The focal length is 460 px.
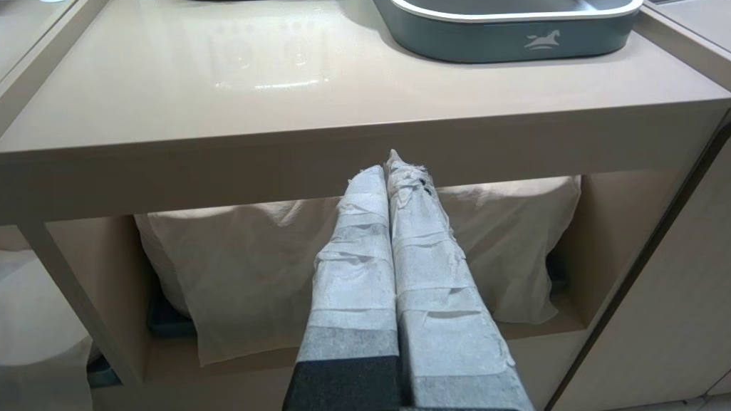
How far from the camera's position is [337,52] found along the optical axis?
1.985 ft

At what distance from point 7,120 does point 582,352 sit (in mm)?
986

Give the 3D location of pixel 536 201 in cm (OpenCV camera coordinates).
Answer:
(27.5, -0.6, 74.8)

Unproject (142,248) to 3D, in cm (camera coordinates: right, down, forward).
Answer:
(-40.1, 7.8, 80.5)

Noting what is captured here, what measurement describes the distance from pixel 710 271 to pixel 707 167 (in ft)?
0.894

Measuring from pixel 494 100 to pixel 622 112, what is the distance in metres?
0.141

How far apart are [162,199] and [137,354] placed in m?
0.389

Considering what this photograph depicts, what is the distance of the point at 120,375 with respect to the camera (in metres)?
0.735

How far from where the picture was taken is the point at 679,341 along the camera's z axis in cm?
93.7

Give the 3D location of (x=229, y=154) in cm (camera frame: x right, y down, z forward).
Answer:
(-14.3, -5.3, 47.2)

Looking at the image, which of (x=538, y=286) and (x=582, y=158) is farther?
(x=538, y=286)

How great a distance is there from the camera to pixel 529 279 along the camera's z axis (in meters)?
0.822

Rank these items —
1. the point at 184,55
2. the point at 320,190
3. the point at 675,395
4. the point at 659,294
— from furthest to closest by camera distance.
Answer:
the point at 675,395 → the point at 659,294 → the point at 184,55 → the point at 320,190

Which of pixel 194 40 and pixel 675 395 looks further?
pixel 675 395

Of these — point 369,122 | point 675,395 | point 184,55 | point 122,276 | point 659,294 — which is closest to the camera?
point 369,122

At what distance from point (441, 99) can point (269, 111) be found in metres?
0.191

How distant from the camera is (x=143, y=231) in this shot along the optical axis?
706 mm

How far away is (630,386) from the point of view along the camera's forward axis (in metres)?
1.044

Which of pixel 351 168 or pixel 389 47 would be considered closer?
pixel 351 168

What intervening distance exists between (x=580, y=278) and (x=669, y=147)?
0.347m

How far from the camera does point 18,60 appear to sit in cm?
52.2

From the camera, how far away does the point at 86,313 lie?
0.627 meters

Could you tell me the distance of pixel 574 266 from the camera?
863 millimetres
